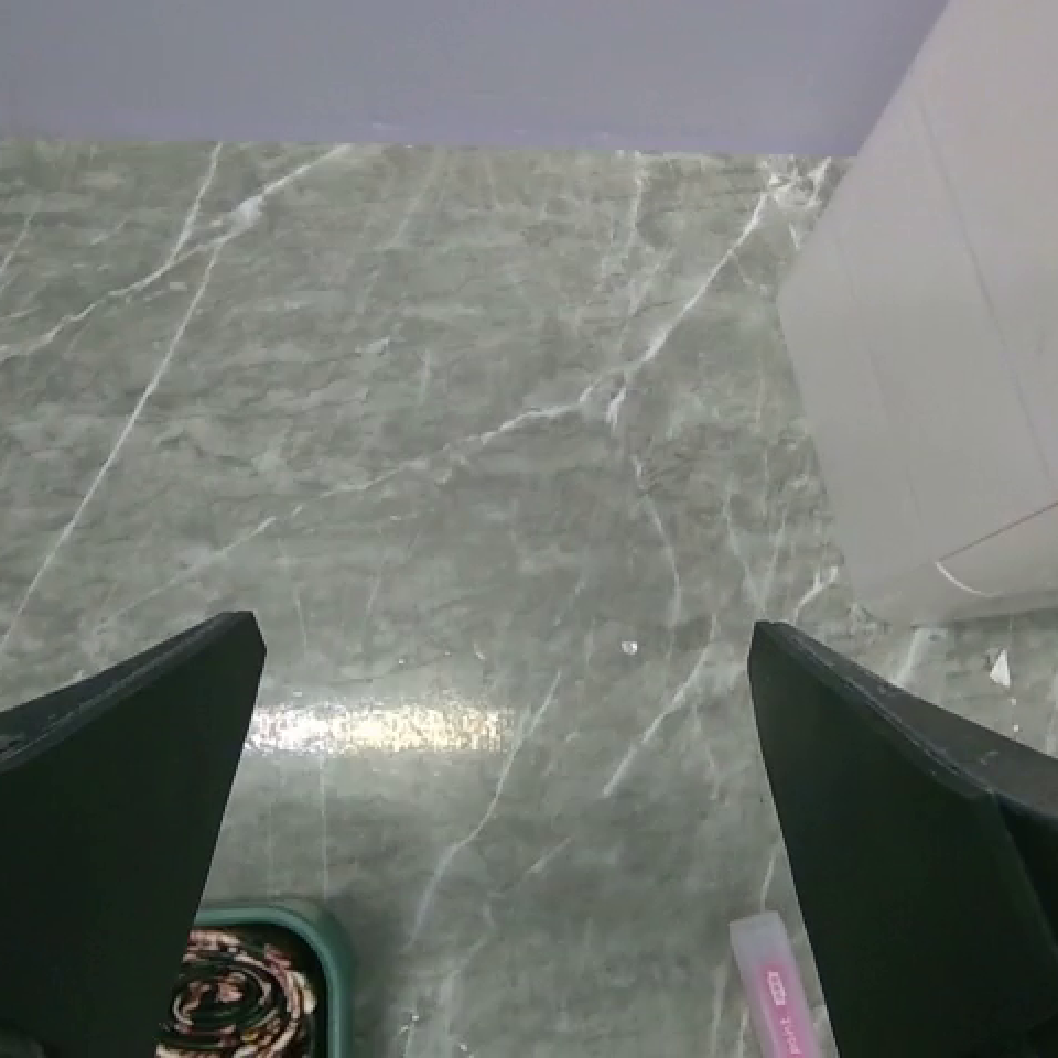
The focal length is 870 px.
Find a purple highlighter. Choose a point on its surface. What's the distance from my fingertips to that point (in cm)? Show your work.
Where the fingertips would meet: pixel (502, 637), depth: about 14.9 cm
Purple highlighter: pixel (783, 1019), depth: about 34.4 cm
Forward = object depth - fingertip depth = 34.4 - 14.9 = 19.5 cm
Right of the fingertips: about 10.5 cm
Down from the fingertips: about 17.8 cm
Distance = sqrt(forward^2 + right^2 + down^2) = sqrt(19.5^2 + 10.5^2 + 17.8^2) = 28.4 cm
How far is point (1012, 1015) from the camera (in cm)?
7.1
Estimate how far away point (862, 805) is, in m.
0.098
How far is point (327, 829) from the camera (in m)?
0.369
